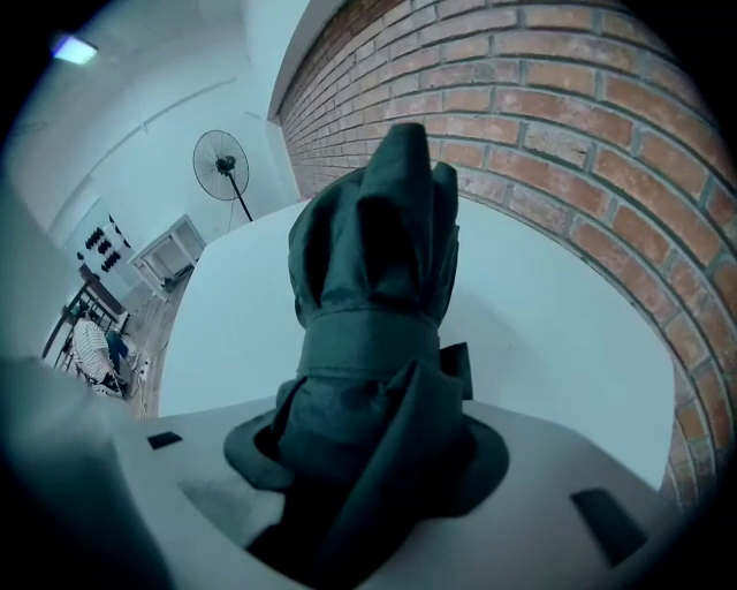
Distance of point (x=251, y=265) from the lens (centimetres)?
23.2cm
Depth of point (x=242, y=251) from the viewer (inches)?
10.6in
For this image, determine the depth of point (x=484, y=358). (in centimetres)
11.0cm
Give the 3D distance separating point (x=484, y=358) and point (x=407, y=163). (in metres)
0.131m
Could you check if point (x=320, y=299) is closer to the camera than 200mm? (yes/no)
Yes
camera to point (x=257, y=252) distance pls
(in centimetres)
25.6cm
